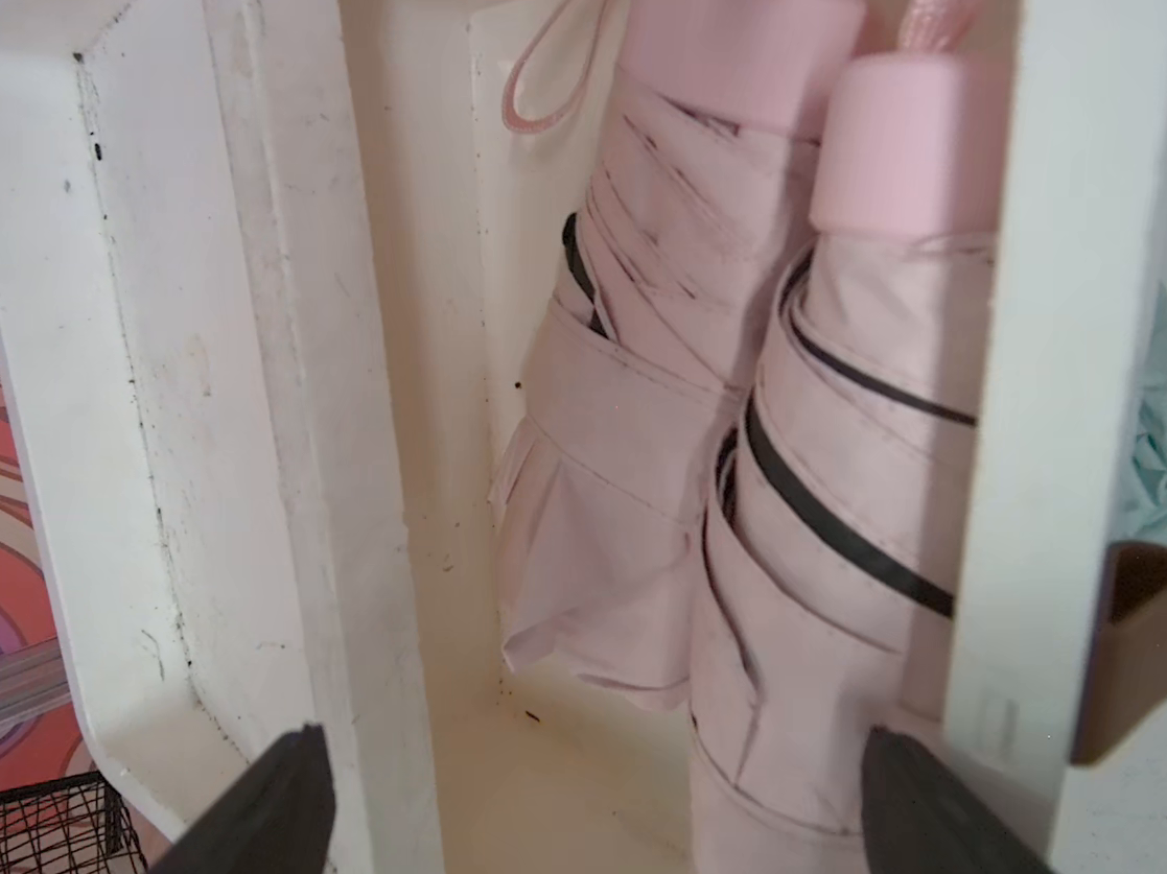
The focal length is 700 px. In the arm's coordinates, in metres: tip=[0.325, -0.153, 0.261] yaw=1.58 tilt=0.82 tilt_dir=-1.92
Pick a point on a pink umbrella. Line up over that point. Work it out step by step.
Pink umbrella: at (821, 544)
Where the gripper would land: (750, 651)
Offset right in the picture ~ 0.010 m
Offset up in the picture ~ 0.022 m
Picture right, in the arm's axes = (cos(yaw), sin(yaw)) = (cos(1.58), sin(1.58)) = (-0.009, 1.000)
Picture up, in the arm's axes = (-sin(yaw), cos(yaw)) = (-1.000, -0.009)
Move = offset right * picture right + offset up * picture up = 0.010 * (-0.009, 1.000) + 0.022 * (-1.000, -0.009) = (-0.022, 0.010) m
Goal = tip + move = (0.325, -0.153) + (-0.022, 0.010) = (0.303, -0.143) m
Length of the move = sqrt((-0.022)**2 + 0.010**2) = 0.024 m
Lined up before moving (within 0.02 m)? 0.024 >= 0.02, so no
